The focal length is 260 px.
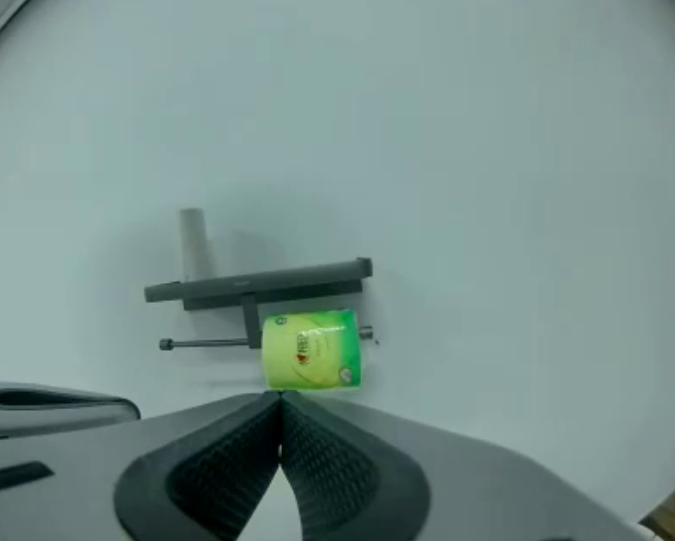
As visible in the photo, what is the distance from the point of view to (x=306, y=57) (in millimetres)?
351

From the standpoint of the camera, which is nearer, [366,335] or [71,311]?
[366,335]

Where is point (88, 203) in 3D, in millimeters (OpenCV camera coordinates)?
(-486, -131, 357)

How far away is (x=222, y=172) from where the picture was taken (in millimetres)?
360

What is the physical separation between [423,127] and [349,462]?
0.42 metres

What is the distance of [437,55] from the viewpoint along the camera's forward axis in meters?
0.35

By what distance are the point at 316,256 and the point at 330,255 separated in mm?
20

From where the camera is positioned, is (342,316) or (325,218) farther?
(325,218)

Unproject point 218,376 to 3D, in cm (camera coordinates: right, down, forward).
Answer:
(-18.8, 17.8, 38.0)

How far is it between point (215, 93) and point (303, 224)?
0.28 metres

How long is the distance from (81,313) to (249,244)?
1.342 feet

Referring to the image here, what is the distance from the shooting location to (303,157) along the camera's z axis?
36.1 cm

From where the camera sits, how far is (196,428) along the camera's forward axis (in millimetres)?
70

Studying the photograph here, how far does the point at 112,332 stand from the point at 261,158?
0.43m

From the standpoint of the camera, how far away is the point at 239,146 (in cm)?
35.8

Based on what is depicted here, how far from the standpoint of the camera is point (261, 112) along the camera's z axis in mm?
355

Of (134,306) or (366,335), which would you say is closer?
(366,335)

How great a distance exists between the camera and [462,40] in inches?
13.90

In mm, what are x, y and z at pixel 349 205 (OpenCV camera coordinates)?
(19, -93, 366)

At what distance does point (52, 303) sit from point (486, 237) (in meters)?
0.86

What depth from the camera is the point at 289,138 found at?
0.36 metres
